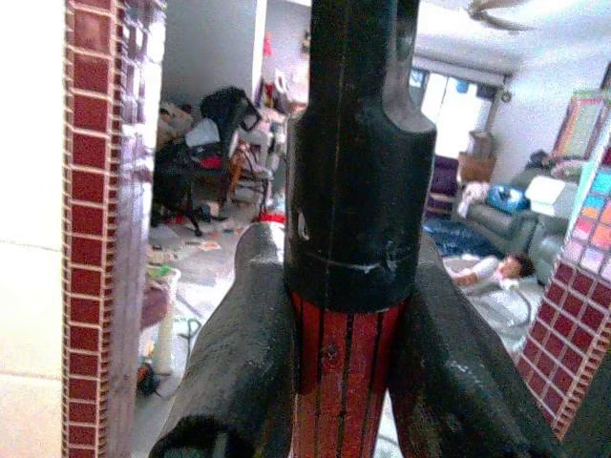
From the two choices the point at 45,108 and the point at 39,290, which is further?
the point at 39,290

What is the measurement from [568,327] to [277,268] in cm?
93.1

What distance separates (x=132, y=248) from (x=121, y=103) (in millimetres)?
253

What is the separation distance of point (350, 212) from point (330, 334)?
2.3 centimetres

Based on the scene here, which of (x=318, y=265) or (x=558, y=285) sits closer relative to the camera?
(x=318, y=265)

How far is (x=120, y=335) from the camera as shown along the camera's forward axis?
26.56 inches

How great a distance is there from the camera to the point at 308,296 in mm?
66

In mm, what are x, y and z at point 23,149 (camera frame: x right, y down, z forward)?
(-380, -104, 517)

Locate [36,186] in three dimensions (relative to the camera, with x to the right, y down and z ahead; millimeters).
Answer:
(-374, -56, 533)

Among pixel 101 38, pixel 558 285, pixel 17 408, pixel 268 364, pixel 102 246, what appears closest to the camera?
pixel 268 364

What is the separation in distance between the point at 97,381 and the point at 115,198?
12.56 inches

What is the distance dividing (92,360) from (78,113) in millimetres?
387

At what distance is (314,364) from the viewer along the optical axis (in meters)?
0.071

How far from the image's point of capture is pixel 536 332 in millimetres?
890

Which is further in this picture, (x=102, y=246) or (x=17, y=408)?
(x=17, y=408)

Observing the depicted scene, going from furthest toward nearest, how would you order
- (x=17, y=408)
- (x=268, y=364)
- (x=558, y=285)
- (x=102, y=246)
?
(x=558, y=285)
(x=17, y=408)
(x=102, y=246)
(x=268, y=364)

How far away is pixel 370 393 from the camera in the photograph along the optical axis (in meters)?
0.074

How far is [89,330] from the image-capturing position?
60.2 cm

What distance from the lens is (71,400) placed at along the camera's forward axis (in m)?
0.650

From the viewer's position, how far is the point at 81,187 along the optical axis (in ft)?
1.721

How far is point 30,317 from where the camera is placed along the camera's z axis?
0.601 meters

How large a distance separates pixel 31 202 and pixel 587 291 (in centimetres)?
98.6

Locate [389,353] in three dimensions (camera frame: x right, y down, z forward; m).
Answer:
(0.015, 0.023, 0.071)
